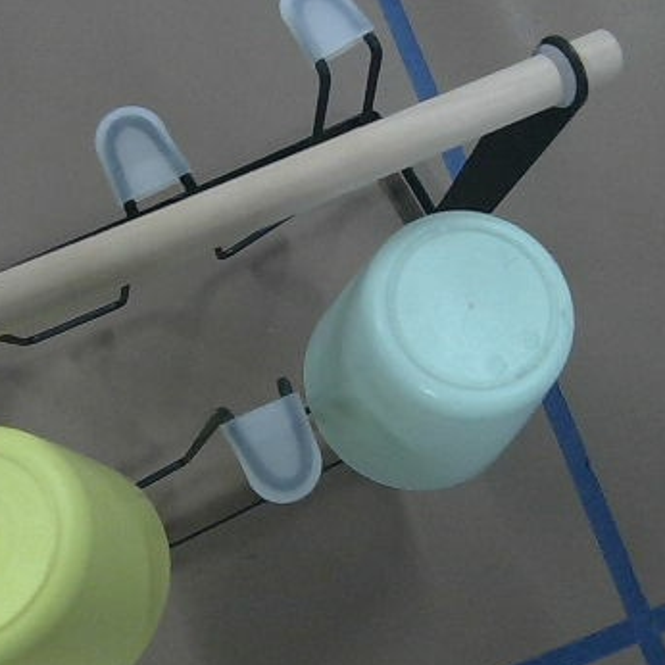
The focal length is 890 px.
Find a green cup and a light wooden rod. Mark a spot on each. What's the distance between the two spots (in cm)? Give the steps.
Green cup: pixel (444, 352), depth: about 23.0 cm
Light wooden rod: pixel (158, 241), depth: about 20.9 cm
Offset in the image plane: about 7.6 cm
Depth offset = 23.0 - 20.9 = 2.1 cm
Distance = sqrt(offset in the image plane^2 + depth offset^2) = sqrt(7.6^2 + 2.1^2) = 7.9 cm
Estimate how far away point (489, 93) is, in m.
0.22
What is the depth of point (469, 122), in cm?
22.2
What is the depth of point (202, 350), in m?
0.38
